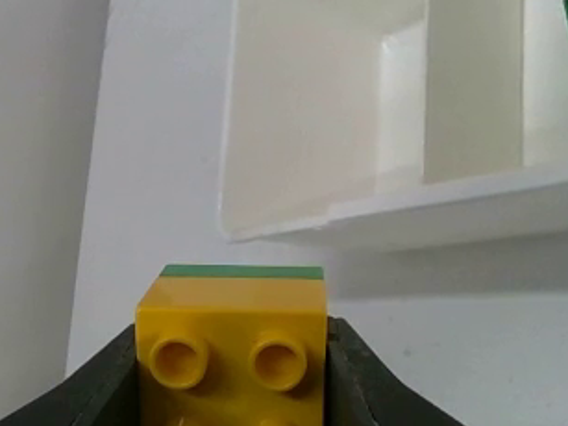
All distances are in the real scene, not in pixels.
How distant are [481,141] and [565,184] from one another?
100 mm

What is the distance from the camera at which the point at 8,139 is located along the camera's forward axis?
31.31 inches

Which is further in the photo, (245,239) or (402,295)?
(402,295)

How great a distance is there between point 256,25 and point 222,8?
227 millimetres

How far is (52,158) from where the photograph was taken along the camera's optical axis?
2.701ft

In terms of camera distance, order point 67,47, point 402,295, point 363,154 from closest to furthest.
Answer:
point 402,295 < point 363,154 < point 67,47

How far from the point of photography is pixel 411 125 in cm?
38.2

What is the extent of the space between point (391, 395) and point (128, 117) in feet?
2.101

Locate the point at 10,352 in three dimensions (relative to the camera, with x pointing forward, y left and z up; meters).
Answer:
(0.769, 0.293, -0.150)

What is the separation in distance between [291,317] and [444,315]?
237 mm

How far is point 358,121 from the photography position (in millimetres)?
395

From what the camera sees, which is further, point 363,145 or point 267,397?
point 363,145

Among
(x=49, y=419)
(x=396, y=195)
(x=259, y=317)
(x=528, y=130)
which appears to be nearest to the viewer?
(x=49, y=419)

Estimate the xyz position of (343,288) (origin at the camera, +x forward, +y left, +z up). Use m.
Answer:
(0.407, -0.033, -0.042)

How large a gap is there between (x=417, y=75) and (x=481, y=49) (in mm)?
81

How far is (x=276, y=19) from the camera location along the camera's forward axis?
14.78 inches

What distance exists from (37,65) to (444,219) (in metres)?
0.673

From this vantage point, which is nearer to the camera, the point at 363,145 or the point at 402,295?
the point at 402,295

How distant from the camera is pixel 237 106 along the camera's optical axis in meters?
0.358

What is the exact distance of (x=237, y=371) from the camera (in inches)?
4.76

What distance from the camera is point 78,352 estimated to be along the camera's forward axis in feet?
2.333

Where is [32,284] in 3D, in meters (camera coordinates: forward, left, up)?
(0.793, 0.276, -0.078)

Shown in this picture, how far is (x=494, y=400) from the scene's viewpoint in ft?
1.026
